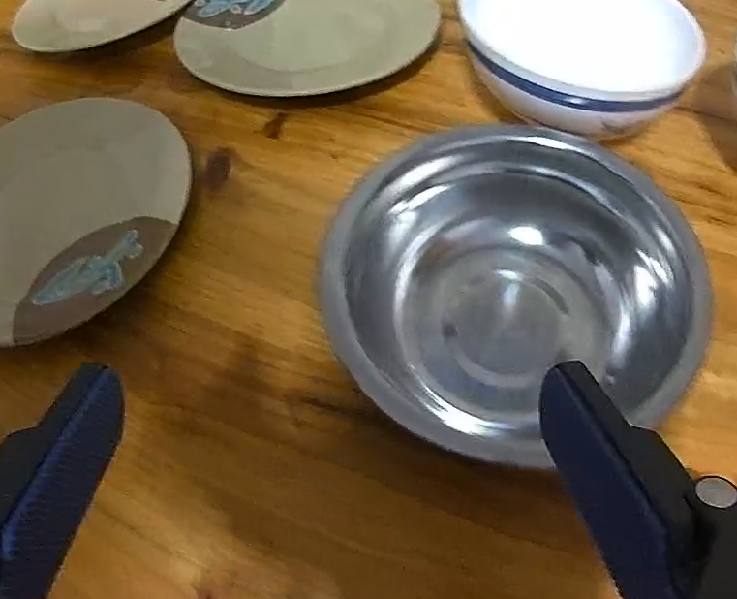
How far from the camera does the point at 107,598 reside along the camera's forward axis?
0.17 m

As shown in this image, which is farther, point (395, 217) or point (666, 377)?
point (395, 217)

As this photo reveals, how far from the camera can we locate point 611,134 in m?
0.23

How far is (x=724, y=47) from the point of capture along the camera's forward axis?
1.022 ft

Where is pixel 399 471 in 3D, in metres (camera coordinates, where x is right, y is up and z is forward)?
(0.011, -0.057, 0.190)

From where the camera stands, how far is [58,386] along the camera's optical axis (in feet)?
0.68

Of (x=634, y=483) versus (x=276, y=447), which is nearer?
(x=634, y=483)

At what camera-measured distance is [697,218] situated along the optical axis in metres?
0.24

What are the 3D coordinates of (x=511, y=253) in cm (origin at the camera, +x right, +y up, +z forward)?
(5.6, 1.7, 22.6)

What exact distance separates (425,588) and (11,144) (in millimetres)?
286

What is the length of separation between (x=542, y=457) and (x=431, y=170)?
0.11m

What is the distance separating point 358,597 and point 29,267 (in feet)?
0.63

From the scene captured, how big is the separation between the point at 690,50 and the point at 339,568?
0.24m

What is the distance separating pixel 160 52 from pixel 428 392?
26.5cm

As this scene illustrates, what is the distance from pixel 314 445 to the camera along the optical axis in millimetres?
196

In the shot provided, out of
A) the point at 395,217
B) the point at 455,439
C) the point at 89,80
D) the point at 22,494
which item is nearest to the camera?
the point at 22,494

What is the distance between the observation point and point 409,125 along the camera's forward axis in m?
0.28

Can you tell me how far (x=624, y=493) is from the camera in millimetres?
82

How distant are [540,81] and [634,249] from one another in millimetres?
72

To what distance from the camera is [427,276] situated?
0.21m

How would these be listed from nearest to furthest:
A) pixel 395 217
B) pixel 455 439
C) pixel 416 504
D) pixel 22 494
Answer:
pixel 22 494
pixel 455 439
pixel 416 504
pixel 395 217

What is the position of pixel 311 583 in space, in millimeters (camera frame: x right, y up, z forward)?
(-16, -89, 170)

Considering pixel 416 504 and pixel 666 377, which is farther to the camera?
pixel 416 504
